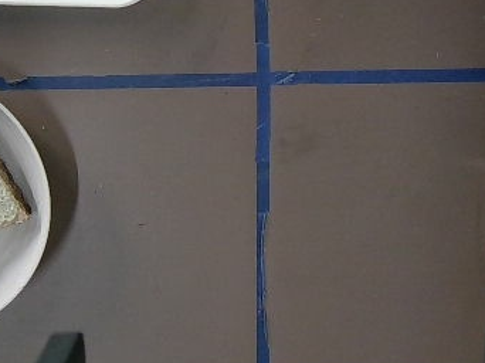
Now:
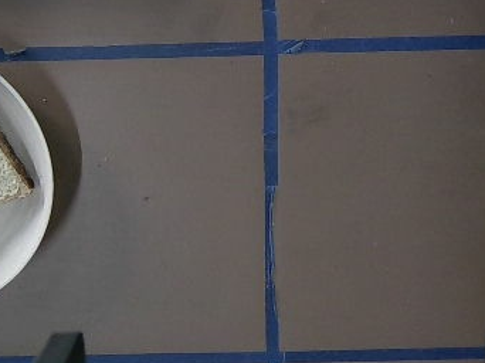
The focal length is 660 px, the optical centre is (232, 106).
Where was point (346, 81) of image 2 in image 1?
[336, 112]
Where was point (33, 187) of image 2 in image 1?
[30, 213]
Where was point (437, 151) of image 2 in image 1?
[424, 180]
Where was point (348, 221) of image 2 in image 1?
[338, 248]
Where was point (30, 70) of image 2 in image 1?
[30, 98]
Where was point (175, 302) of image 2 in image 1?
[168, 328]
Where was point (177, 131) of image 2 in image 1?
[173, 158]
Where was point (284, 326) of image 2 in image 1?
[275, 352]
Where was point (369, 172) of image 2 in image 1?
[358, 200]
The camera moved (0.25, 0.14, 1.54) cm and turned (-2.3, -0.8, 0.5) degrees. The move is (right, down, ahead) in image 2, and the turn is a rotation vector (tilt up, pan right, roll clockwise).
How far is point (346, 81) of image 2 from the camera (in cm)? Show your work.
In image 1: (336, 112)
Lens distortion: small
With the camera's turn undone = (336, 112) rotated by (2.3, 0.8, -0.5) degrees = (345, 85)
Parallax in y = 85 - 81 = 4 px, too small to triangulate
Depth: about 47.1 cm
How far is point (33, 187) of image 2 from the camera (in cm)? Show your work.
In image 1: (30, 213)
Lens distortion: small
With the camera's turn undone = (30, 213) rotated by (2.3, 0.8, -0.5) degrees = (42, 187)
Parallax in x = 42 - 33 = 9 px, too small to triangulate
Depth: about 47.4 cm
